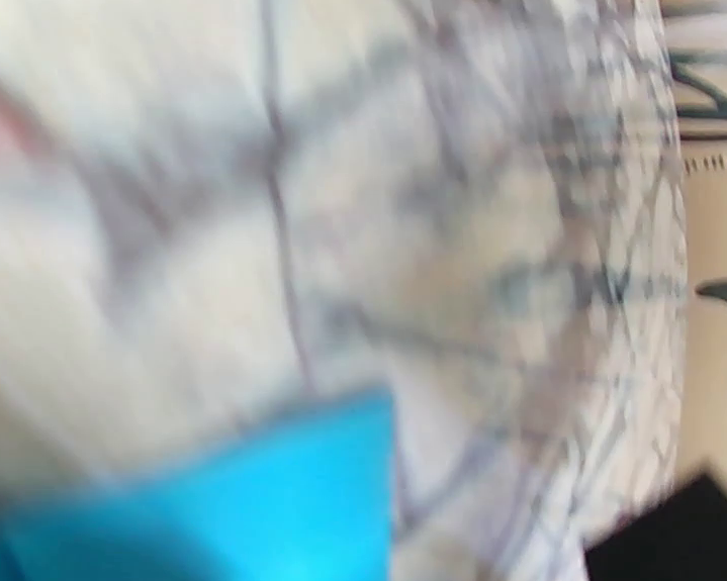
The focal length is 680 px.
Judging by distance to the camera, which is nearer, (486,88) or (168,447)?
(168,447)

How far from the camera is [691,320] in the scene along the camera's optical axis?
640 millimetres

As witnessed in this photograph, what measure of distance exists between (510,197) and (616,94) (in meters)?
0.174

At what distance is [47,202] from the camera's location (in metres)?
0.068

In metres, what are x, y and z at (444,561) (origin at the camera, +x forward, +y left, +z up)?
(0.156, -0.022, -0.066)

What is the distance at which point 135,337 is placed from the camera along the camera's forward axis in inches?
3.10

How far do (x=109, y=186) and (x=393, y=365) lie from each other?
0.230ft

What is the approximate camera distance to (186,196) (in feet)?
0.279

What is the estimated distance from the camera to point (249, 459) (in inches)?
3.76

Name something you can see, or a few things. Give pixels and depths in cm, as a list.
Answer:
- paper [220, 535]: 9.1 cm

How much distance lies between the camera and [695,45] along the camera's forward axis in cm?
57.7

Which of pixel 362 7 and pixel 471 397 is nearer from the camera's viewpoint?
pixel 362 7

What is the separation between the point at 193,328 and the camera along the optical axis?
0.284 feet

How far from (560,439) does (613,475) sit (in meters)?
0.120

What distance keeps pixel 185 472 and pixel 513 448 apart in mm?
125

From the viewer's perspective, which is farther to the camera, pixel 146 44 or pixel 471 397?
pixel 471 397

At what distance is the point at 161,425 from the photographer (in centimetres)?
8.2

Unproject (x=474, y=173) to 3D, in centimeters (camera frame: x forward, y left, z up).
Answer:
(15.9, -2.7, 2.8)
